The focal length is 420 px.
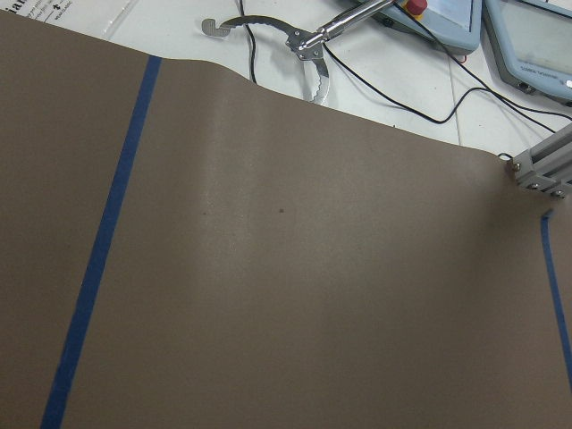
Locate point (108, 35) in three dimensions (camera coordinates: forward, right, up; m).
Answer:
(0.465, -0.199, 0.204)

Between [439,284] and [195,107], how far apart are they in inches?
9.80

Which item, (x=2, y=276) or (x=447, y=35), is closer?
(x=2, y=276)

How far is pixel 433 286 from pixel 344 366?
4.29 inches

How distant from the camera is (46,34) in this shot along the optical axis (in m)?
0.320

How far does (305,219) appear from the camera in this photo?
331mm

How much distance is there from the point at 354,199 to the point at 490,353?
0.167 meters

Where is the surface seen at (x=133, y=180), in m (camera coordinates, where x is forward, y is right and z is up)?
(0.296, -0.109, 0.026)

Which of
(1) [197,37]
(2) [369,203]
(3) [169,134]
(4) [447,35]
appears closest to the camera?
(3) [169,134]

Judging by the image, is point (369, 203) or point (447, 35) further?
point (447, 35)

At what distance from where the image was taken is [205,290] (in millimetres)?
282

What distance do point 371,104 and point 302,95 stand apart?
10.2 centimetres

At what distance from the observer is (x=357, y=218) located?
349 millimetres

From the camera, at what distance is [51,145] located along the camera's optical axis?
0.287m

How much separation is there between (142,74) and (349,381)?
282 mm

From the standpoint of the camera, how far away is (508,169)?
0.433m

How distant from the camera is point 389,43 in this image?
626 millimetres

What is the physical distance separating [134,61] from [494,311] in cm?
36.7

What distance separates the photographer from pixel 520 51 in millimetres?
692

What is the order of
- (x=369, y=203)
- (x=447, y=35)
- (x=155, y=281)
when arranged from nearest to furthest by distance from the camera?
(x=155, y=281) → (x=369, y=203) → (x=447, y=35)

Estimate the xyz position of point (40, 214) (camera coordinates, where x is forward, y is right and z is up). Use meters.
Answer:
(0.266, -0.158, 0.001)

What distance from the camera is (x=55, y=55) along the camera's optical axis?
1.033 feet

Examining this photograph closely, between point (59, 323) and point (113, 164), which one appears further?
point (113, 164)
